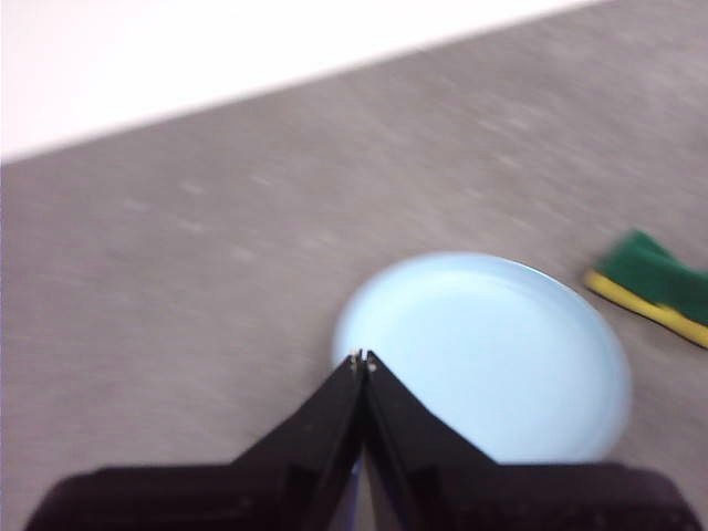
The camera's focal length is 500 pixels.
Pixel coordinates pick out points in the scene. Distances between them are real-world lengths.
Q: how far away is the spot at pixel x=334, y=453 from the spot at pixel x=500, y=200
No need to be exact.
A: 488 mm
Q: Give me the depth of the spot at pixel x=334, y=453. No need to be exact.
A: 84 mm
Q: What is the distance between the camera and the spot at pixel x=628, y=372? No need to be exact.
A: 377 mm
Q: What's the as-the-crow-flies distance from the spot at pixel x=114, y=197 to the spot at pixel x=628, y=372? No need to be exact.
A: 558 mm
Q: What's the additional depth of the spot at pixel x=667, y=17 compared with the spot at pixel x=305, y=384? No need to be exact.
A: 481 mm
Q: If you stretched a string from the spot at pixel x=305, y=384 straight to the spot at pixel x=282, y=31, how long would it be? No need to be exact.
A: 531 mm
